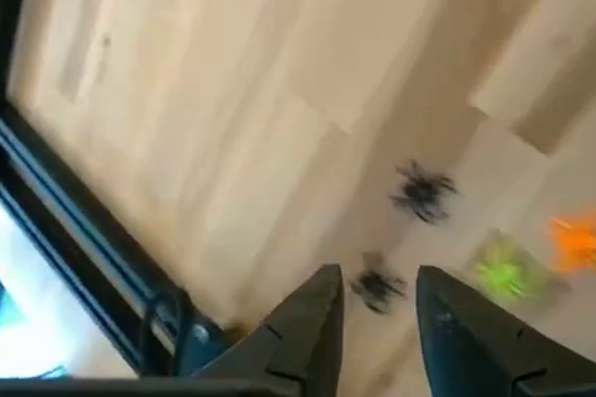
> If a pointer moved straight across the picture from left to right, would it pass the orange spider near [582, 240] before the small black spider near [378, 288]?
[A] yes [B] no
[B]
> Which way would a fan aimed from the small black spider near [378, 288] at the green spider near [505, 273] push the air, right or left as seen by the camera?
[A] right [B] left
[A]
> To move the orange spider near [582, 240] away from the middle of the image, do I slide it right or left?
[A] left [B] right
[B]
